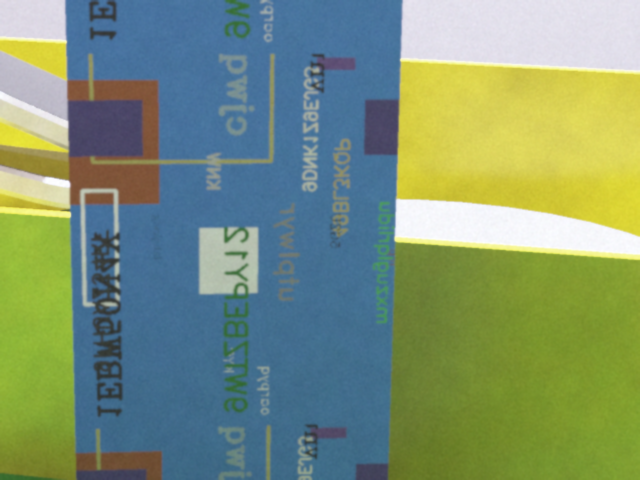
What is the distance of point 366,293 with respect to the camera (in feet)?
1.089

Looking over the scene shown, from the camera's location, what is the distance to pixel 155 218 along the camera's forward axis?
0.324 m

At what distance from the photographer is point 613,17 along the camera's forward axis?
361.4cm

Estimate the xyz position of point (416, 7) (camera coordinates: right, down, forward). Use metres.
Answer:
(0.207, -0.499, 3.677)

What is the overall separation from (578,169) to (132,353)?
1.237 ft

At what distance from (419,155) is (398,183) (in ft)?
0.048

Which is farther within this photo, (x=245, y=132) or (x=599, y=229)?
(x=599, y=229)

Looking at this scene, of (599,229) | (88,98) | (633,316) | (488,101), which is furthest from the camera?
(488,101)

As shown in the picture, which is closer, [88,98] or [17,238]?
[88,98]

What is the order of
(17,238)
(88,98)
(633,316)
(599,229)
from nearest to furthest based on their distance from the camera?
1. (88,98)
2. (633,316)
3. (17,238)
4. (599,229)

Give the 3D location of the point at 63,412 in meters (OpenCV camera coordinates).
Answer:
(-0.070, 0.047, 0.465)

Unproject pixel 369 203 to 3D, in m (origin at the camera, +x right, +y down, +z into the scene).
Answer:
(0.009, -0.007, 0.327)

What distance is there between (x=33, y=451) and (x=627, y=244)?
248 millimetres

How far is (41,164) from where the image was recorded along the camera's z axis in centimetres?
54.4

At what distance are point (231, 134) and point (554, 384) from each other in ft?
0.485

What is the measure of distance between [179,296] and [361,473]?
0.171 ft

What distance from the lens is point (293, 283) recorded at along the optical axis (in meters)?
0.330

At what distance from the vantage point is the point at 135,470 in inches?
13.28

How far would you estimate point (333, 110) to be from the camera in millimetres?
321

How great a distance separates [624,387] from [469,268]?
49 millimetres

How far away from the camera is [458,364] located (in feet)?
1.436

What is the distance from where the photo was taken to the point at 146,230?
32.4 centimetres
